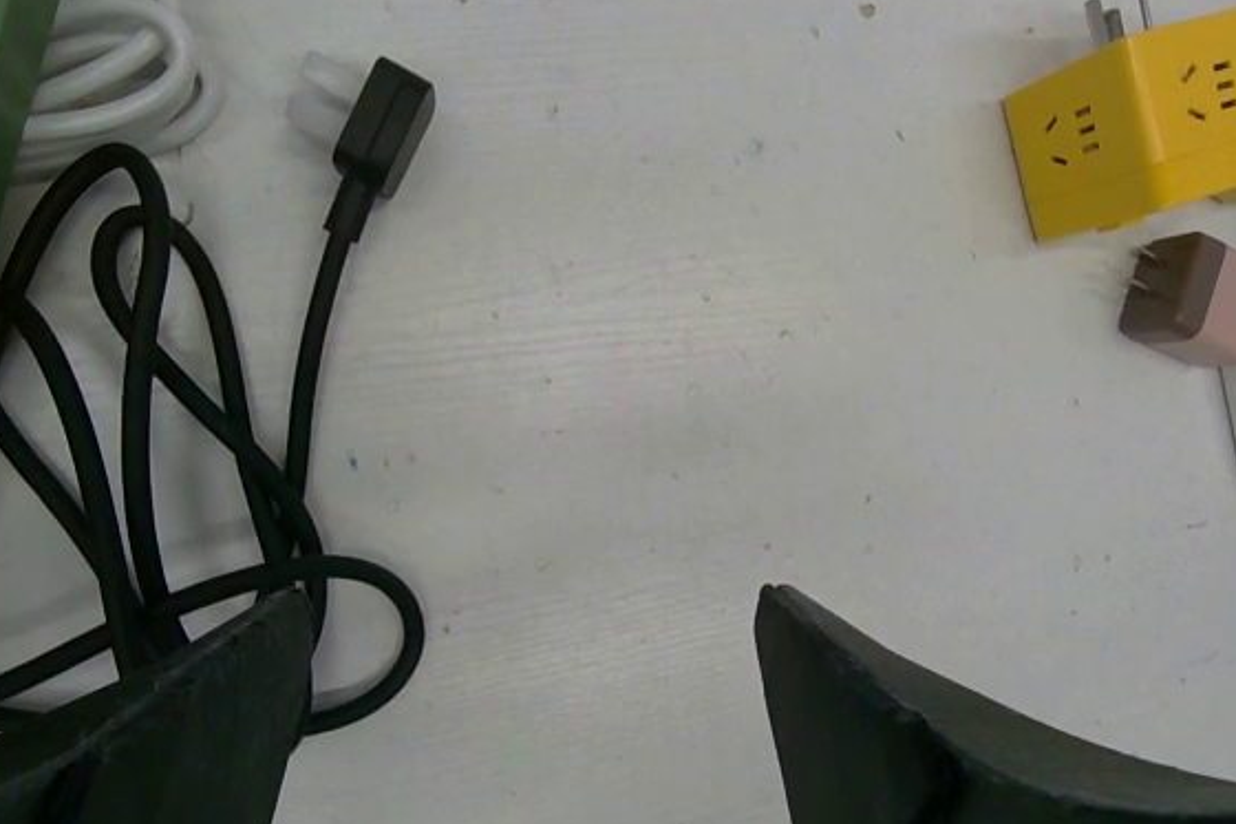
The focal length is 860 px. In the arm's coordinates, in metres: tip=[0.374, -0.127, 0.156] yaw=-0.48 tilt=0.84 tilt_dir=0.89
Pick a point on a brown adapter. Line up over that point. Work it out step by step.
Brown adapter: at (1199, 299)
Spot straight below the gripper: (460, 519)
Offset right in the image ≈ 0.278 m
Offset up in the image ≈ 0.081 m
Image right, in the arm's axes = (cos(yaw), sin(yaw)) = (cos(-0.48), sin(-0.48)) = (0.887, -0.462)
Image up, in the arm's axes = (-sin(yaw), cos(yaw)) = (0.462, 0.887)
Move = offset right × image right + offset up × image up = 0.278 × (0.887, -0.462) + 0.081 × (0.462, 0.887) = (0.284, -0.057) m
Target = tip + move = (0.374, -0.127) + (0.284, -0.057) = (0.658, -0.184) m
Length of the move = √(0.284² + (-0.057)²) = 0.290 m
Lined up before the move (within 0.02 m)? 0.290 ≥ 0.02, so no
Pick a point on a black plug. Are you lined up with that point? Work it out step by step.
Black plug: at (389, 118)
Spot straight below the gripper: (460, 519)
Offset right in the image ≈ -0.023 m
Offset up in the image ≈ 0.118 m
Image right, in the arm's axes = (cos(yaw), sin(yaw)) = (cos(-0.48), sin(-0.48)) = (0.887, -0.462)
Image up, in the arm's axes = (-sin(yaw), cos(yaw)) = (0.462, 0.887)
Move = offset right × image right + offset up × image up = -0.023 × (0.887, -0.462) + 0.118 × (0.462, 0.887) = (0.034, 0.115) m
Target = tip + move = (0.374, -0.127) + (0.034, 0.115) = (0.408, -0.012) m
Length of the move = √(0.034² + 0.115²) = 0.120 m
Lined up (within 0.02 m)? 0.120 ≥ 0.02, so no
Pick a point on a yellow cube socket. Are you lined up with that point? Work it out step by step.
Yellow cube socket: at (1159, 122)
Spot straight below the gripper: (460, 519)
Offset right in the image ≈ 0.223 m
Offset up in the image ≈ 0.131 m
Image right, in the arm's axes = (cos(yaw), sin(yaw)) = (cos(-0.48), sin(-0.48)) = (0.887, -0.462)
Image up, in the arm's axes = (-sin(yaw), cos(yaw)) = (0.462, 0.887)
Move = offset right × image right + offset up × image up = 0.223 × (0.887, -0.462) + 0.131 × (0.462, 0.887) = (0.258, 0.013) m
Target = tip + move = (0.374, -0.127) + (0.258, 0.013) = (0.632, -0.114) m
Length of the move = √(0.258² + 0.013²) = 0.258 m
Lined up (within 0.02 m)? 0.258 ≥ 0.02, so no
